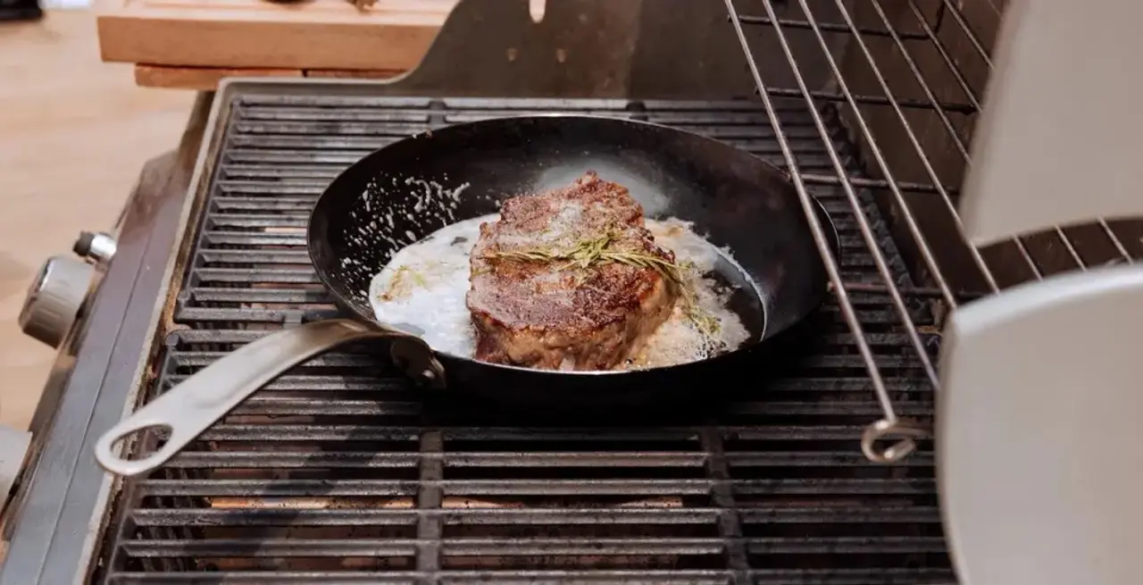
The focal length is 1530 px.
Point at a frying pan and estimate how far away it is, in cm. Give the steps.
Pixel: (473, 190)
Edge pixels: (96, 447), (811, 201)
Size in the image = √((811 − 96)² + (447 − 201)²) = 756 px
Actual size ≈ 42.3 cm
Distance from the camera = focal length × actual size / size in the image = 1530 × 42.3 / 756 = 85.6 cm
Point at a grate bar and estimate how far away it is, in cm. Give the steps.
Pixel: (513, 548)
Edge pixels: (130, 548), (942, 543)
Size in the image = √((942 − 130)² + (548 − 543)²) = 812 px
Actual size ≈ 35.3 cm
Distance from the camera = focal length × actual size / size in the image = 1530 × 35.3 / 812 = 66.5 cm
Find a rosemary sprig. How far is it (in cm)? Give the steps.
Pixel: (629, 258)
Edge pixels: (486, 254), (717, 320)
Size in the image = √((717 − 486)² + (320 − 254)²) = 240 px
Actual size ≈ 12.4 cm
Distance from the camera = focal length × actual size / size in the image = 1530 × 12.4 / 240 = 79.0 cm
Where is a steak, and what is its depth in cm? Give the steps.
Pixel: (570, 279)
Edge pixels: (473, 318), (670, 252)
Size in the image = √((670 − 473)² + (318 − 252)²) = 208 px
Actual size ≈ 10.5 cm
Distance from the camera = focal length × actual size / size in the image = 1530 × 10.5 / 208 = 77.2 cm
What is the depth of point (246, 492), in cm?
68.3
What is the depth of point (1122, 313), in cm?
48.7
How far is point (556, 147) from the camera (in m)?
0.923
